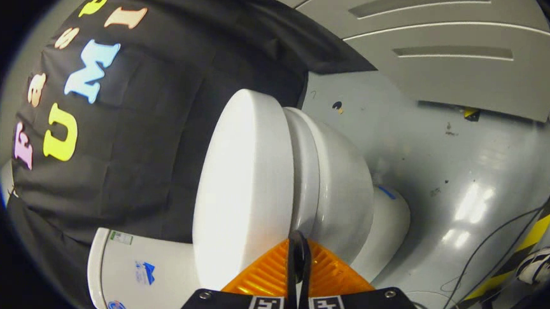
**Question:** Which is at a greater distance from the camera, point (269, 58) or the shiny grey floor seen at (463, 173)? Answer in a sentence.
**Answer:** Of point (269, 58) and the shiny grey floor seen at (463, 173), the more remote from the camera is point (269, 58).

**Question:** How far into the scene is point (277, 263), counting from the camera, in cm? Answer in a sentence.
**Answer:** From the viewpoint of this photo, point (277, 263) is 11 centimetres away.

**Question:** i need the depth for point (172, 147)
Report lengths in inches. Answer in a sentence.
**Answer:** Point (172, 147) is at a depth of 35 inches.

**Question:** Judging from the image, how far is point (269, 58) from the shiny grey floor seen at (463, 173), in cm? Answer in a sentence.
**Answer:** A straight line from point (269, 58) to the shiny grey floor seen at (463, 173) would be 100 centimetres long.

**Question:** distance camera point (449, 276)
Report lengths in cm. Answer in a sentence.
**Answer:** The range from the camera to point (449, 276) is 25 centimetres.

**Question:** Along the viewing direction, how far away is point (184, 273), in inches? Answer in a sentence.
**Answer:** Point (184, 273) lies at roughly 13 inches from the camera.

